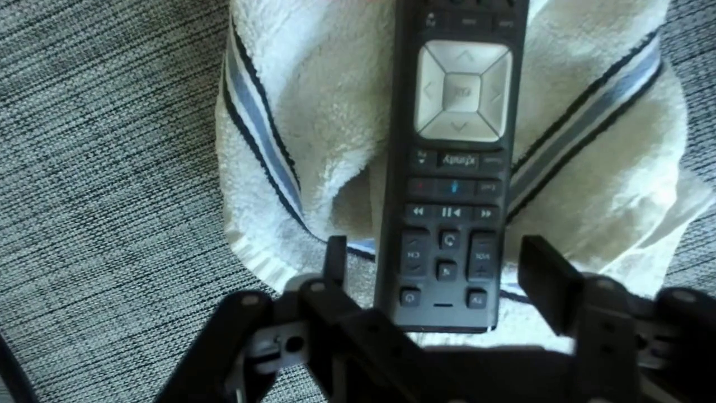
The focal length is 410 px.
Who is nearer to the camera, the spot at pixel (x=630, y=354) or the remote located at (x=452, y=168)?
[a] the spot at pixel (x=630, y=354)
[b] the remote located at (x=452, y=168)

[a] the spot at pixel (x=630, y=354)

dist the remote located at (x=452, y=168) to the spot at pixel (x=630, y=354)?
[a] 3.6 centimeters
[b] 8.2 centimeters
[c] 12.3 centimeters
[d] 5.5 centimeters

[b] 8.2 centimeters

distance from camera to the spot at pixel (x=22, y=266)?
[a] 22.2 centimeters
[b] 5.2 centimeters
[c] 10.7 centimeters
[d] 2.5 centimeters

[a] 22.2 centimeters

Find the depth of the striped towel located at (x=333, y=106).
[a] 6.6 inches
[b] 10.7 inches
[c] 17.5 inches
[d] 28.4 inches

[a] 6.6 inches

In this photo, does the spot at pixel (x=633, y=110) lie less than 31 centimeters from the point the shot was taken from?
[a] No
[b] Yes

[b] Yes

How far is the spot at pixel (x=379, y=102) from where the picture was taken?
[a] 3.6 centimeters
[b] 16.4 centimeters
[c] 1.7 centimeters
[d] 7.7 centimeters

[b] 16.4 centimeters

